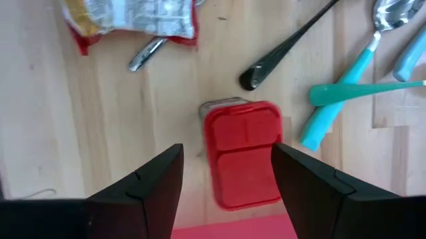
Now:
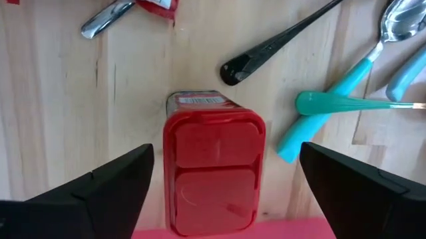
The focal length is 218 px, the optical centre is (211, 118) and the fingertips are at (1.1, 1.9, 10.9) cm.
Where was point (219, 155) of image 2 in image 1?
[248, 137]
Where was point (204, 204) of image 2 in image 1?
[242, 178]
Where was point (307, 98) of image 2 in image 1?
[319, 90]
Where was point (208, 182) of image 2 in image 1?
[242, 160]
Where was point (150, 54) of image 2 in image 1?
[181, 75]
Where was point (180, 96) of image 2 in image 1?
[210, 105]
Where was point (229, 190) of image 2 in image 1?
[260, 165]
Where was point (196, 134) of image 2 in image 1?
[228, 123]
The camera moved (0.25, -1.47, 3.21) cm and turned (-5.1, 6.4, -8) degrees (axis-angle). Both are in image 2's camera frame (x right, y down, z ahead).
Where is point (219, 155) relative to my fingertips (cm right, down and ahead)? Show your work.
Same point in image 1: (248, 137)
Lens distortion: small
Without the rotation = (248, 137) rotated by (5.1, -6.4, 8) degrees = (222, 121)
Disparity in y = 121 - 155 = -34 px
Pixels from centre = 121 - 118 = 3 px
Depth = (focal length · move down - pixels from centre · move ahead) / disparity = (218 · (-1.47) - 3 · 3.21) / (-34) = (-320.46 - 9.63) / (-34) = -330.09 / (-34) = 9.7 cm
Right of the camera = (x - centre x) · depth / focal length = (219 - 211) · 9.7 / 218 = 0.4 cm
Down from the camera = (y - centre y) · depth / focal length = (155 - 118) · 9.7 / 218 = 1.6 cm
From the fingertips = (right, down, depth) - fingertips = (0.4, 1.6, 9.7) - (1.1, 1.9, 10.9) = (-0.7, -0.3, -1.2) cm
Between the fingers? yes
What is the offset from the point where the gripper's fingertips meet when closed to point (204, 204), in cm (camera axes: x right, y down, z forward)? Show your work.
Same point in image 1: (242, 178)
Lens distortion: small
Without the rotation = (242, 178) rotated by (5.1, -6.4, 8) degrees = (210, 159)
Disparity in y = 159 - 204 = -45 px
Pixels from centre = 159 - 118 = 41 px
Depth = (focal length · move down - pixels from centre · move ahead) / disparity = (218 · (-1.47) - 41 · 3.21) / (-45) = (-320.46 - 131.61) / (-45) = -452.07 / (-45) = 10.0 cm
Right of the camera = (x - centre x) · depth / focal length = (204 - 211) · 10.0 / 218 = -0.3 cm
Down from the camera = (y - centre y) · depth / focal length = (204 - 118) · 10.0 / 218 = 3.9 cm
From the fingertips = (right, down, depth) - fingertips = (-0.3, 3.9, 10.0) - (1.1, 1.9, 10.9) = (-1.4, 2.0, -0.9) cm
Between the fingers? maybe
